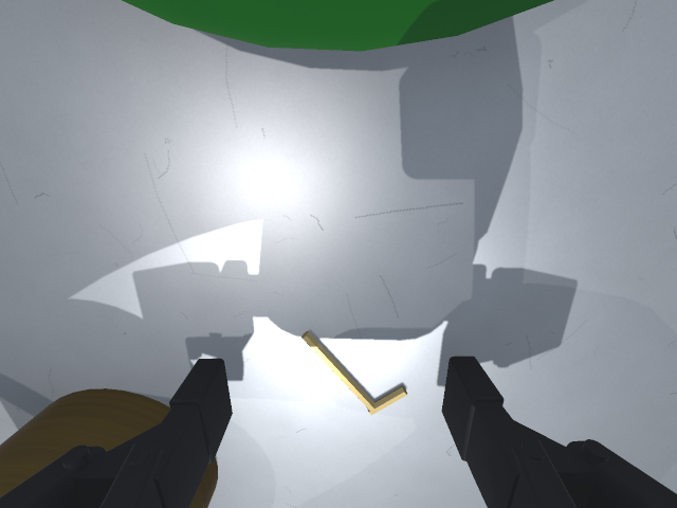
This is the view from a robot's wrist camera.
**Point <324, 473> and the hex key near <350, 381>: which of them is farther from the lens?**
point <324, 473>

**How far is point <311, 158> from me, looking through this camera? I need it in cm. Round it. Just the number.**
9

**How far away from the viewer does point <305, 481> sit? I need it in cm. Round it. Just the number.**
14

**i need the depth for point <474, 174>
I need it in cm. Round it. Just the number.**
9

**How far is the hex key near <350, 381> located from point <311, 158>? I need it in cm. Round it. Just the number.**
9

